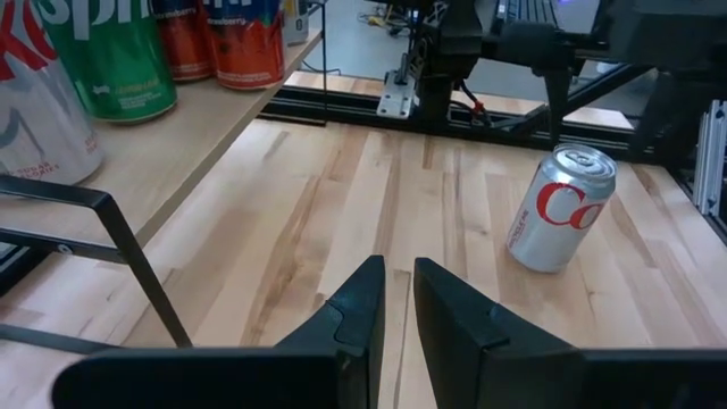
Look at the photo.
Input: Before I go further, how long is the silver cola can at (571, 189)?
[A] 22.8 cm [B] 39.6 cm [C] 13.1 cm [D] 7.6 cm
Output: [C] 13.1 cm
Input: Can you estimate how wide the silver cola can at (571, 189) actually is?
[A] 4.4 cm [B] 6.5 cm
Output: [B] 6.5 cm
Input: hey which is further back, the green can at (102, 30) or the red can at (180, 21)
[A] the red can [B] the green can
Output: [A] the red can
